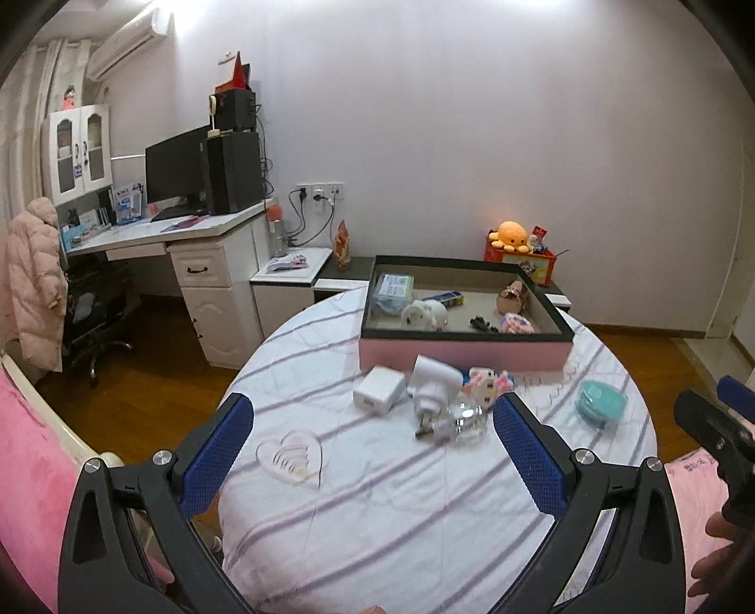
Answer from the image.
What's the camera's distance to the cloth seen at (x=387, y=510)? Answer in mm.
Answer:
About 201 millimeters from the camera.
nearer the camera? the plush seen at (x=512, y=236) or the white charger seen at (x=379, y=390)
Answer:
The white charger is nearer.
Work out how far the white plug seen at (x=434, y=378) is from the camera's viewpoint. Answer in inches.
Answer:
I'd estimate 11.2 inches.
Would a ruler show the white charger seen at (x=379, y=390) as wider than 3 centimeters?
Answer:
Yes.
